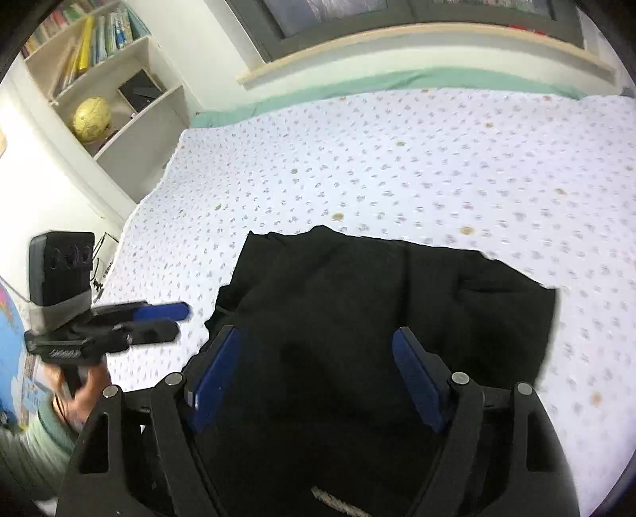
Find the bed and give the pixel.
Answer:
(398,167)

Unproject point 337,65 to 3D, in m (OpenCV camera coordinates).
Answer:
(0.055, -0.640, 0.592)

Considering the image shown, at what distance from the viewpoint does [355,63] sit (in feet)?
1.853

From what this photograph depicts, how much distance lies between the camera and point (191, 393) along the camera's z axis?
0.068 m

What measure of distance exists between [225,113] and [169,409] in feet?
3.861

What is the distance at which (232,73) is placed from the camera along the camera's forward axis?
73.3cm

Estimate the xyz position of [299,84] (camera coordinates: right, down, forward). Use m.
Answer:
(-0.075, -0.646, 0.698)

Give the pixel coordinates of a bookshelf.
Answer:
[107,92]

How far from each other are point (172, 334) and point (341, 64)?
828 millimetres

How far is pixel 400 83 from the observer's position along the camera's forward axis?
0.533m

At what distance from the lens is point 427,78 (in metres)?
0.489

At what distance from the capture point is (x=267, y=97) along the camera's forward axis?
0.789 meters

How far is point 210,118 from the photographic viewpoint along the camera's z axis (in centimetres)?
93.4

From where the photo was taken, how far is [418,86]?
51.2cm
